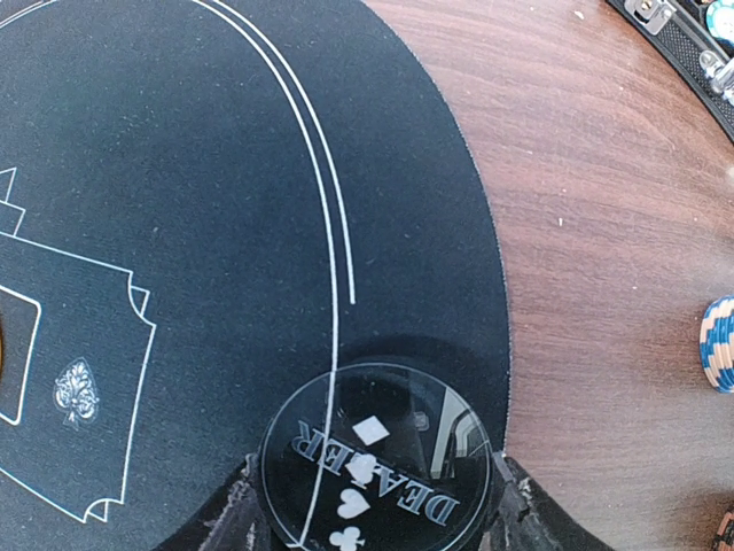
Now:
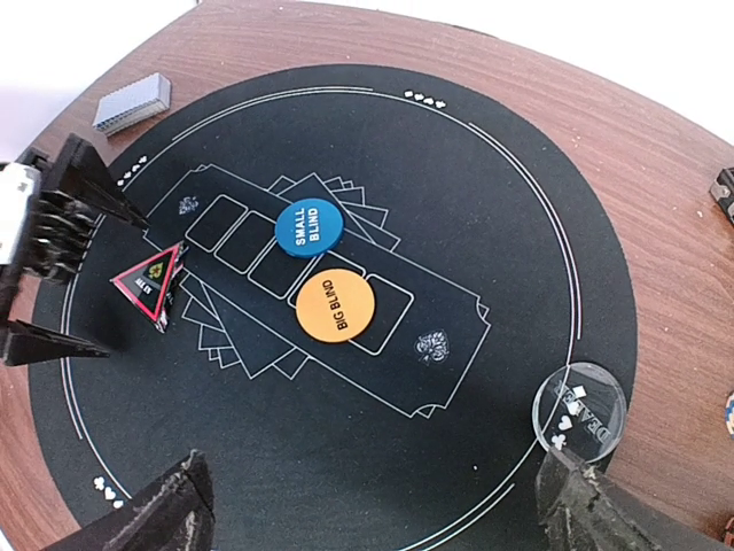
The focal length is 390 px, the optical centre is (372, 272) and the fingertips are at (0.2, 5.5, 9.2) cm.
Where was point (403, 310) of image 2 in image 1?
[31, 336]
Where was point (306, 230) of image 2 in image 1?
out of view
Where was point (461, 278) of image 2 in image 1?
[101, 244]
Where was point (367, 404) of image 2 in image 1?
[33, 506]
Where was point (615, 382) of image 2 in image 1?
[454, 389]
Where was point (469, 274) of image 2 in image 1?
[114, 233]
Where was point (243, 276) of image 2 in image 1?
out of view
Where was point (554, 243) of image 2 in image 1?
[280, 113]
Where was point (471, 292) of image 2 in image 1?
[118, 266]
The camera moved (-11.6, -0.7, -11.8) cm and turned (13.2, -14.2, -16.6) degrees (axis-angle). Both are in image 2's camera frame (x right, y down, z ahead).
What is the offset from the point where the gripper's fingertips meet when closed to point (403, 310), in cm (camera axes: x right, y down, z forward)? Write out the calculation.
In image 1: (31, 336)
Lens distortion: too large to triangulate
Depth by eye ~ 23.9 cm
Right of the camera = (x - centre x) * depth / focal length = (403 - 372) * 23.9 / 390 = 1.9 cm
Down from the camera = (y - centre y) * depth / focal length = (310 - 272) * 23.9 / 390 = 2.3 cm
From the fingertips = (right, down, depth) - fingertips = (1.9, 2.3, 23.9) - (0.2, 5.5, 9.2) = (1.7, -3.2, 14.7) cm
Is that point where the fingertips would close? no
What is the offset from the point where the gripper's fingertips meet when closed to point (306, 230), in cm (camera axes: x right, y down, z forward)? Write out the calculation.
In image 1: out of view, so can't triangulate
Depth by eye ~ 26.6 cm
Right of the camera = (x - centre x) * depth / focal length = (306 - 372) * 26.6 / 390 = -4.5 cm
Down from the camera = (y - centre y) * depth / focal length = (230 - 272) * 26.6 / 390 = -2.9 cm
From the fingertips = (right, down, depth) - fingertips = (-4.5, -2.9, 26.6) - (0.2, 5.5, 9.2) = (-4.7, -8.4, 17.4) cm
Is that point where the fingertips would close? no
